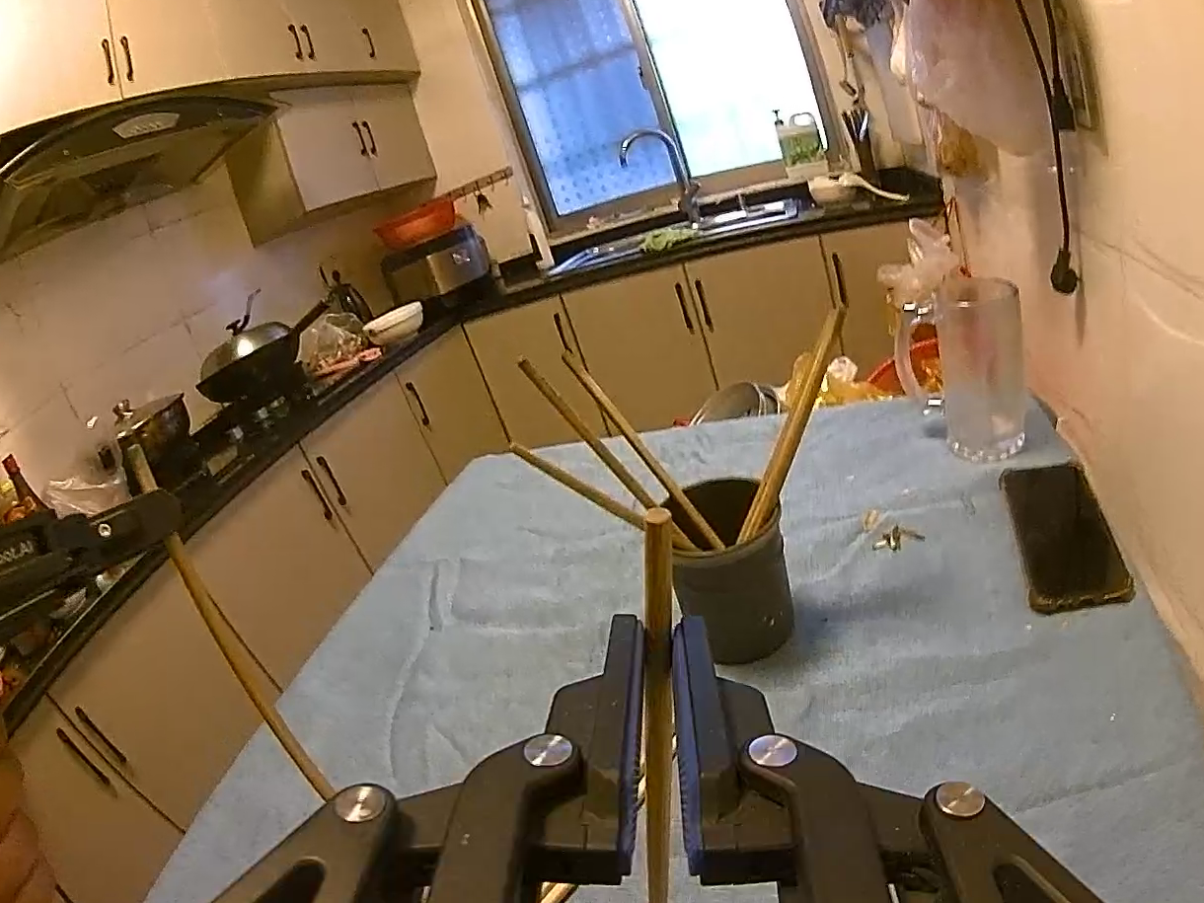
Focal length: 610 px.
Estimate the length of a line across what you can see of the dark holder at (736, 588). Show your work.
Physical size ≈ 12.2 cm
Opposite edges: (718, 480), (741, 663)
Apparent size = sqrt((741 - 718)^2 + (663 - 480)^2) = 184 px
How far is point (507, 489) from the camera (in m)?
0.701
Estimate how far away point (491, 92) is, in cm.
188.0
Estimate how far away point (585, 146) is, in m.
2.046
